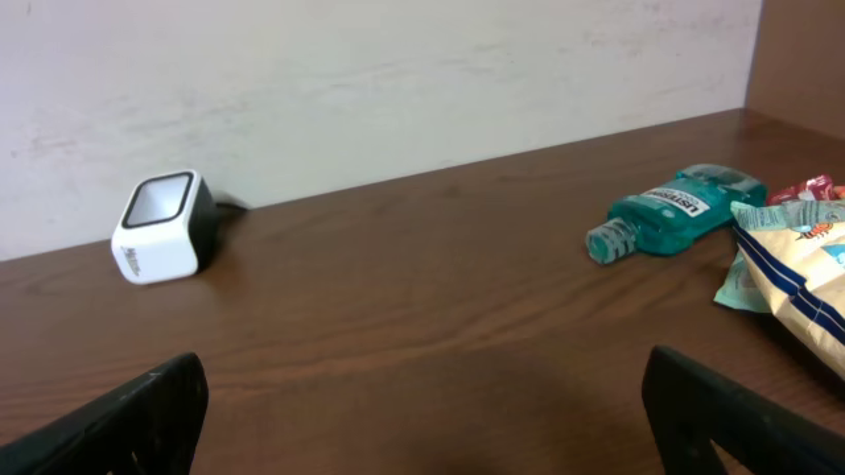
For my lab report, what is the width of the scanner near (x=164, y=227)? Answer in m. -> 0.119
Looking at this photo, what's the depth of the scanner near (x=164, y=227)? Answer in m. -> 0.454
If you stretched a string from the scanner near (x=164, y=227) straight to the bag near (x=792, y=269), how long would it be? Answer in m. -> 0.528
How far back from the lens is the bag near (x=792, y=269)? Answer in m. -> 0.239
